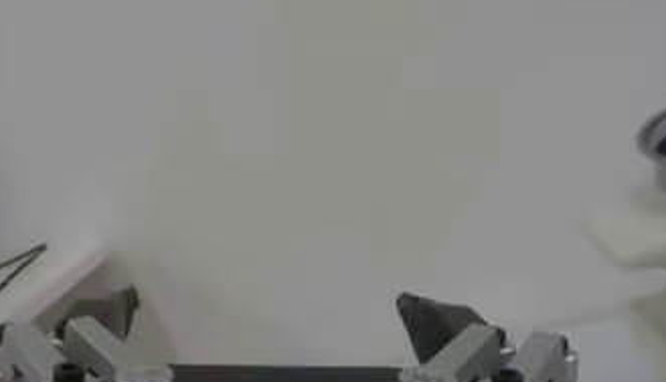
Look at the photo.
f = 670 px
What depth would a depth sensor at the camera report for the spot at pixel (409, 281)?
0.674 metres.
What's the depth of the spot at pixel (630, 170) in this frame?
0.639 metres.
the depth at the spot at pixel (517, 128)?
0.639 metres.
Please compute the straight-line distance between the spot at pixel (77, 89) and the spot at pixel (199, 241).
0.204 metres.
